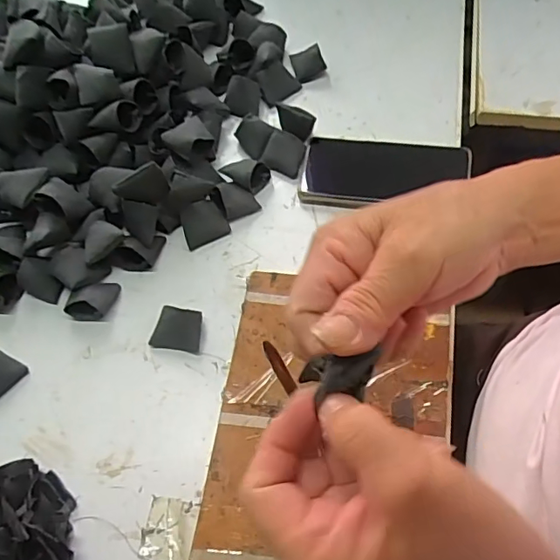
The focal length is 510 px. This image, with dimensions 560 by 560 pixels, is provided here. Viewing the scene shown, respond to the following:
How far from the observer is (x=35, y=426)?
436mm

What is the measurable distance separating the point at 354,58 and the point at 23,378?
0.467 meters

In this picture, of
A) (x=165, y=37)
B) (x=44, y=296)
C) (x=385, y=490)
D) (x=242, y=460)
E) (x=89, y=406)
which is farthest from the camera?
(x=165, y=37)

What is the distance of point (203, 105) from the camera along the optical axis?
54.5 centimetres

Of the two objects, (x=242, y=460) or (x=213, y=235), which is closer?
(x=242, y=460)

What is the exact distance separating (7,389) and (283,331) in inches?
9.40

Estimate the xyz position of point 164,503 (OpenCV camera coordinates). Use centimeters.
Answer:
(-8.8, 17.3, 38.7)

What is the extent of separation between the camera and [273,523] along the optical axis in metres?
0.164

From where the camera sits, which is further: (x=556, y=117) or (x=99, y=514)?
(x=556, y=117)

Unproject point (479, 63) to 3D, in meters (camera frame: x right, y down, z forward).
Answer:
(0.220, -0.235, 0.566)

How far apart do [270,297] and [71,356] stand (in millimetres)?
180

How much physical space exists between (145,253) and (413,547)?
38.8 centimetres

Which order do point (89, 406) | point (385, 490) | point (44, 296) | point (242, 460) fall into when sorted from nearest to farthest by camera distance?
point (385, 490) → point (242, 460) → point (89, 406) → point (44, 296)

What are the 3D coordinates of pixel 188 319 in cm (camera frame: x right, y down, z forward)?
(-7.6, 3.6, 44.4)

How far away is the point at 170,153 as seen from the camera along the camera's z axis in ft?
1.686

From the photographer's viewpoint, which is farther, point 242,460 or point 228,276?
point 228,276

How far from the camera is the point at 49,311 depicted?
0.488m

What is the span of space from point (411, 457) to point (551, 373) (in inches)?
8.89

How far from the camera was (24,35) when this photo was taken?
1.699 feet

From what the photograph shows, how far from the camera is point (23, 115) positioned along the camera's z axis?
51.3 centimetres

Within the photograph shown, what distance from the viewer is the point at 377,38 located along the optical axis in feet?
1.997

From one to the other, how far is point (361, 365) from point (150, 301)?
0.317 metres

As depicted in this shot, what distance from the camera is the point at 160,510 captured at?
0.385 metres
